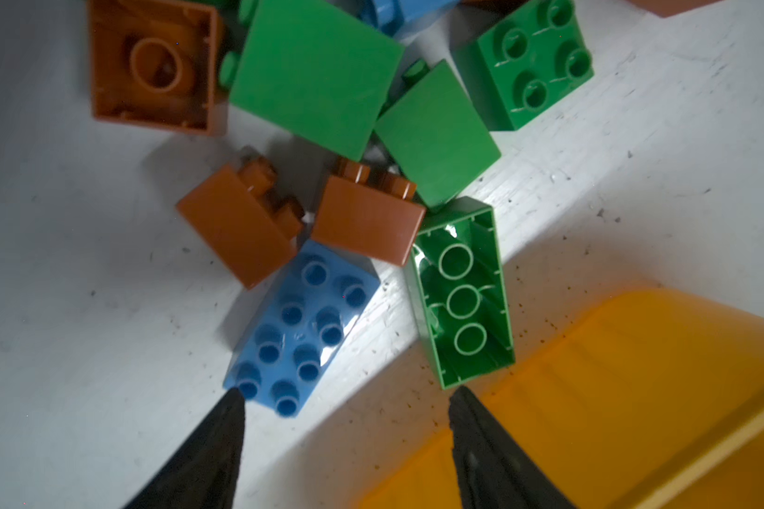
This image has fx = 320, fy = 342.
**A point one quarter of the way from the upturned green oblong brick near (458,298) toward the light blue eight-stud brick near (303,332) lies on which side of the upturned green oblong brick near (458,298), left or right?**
Left

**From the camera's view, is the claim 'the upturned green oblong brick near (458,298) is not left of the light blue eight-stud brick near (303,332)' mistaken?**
No

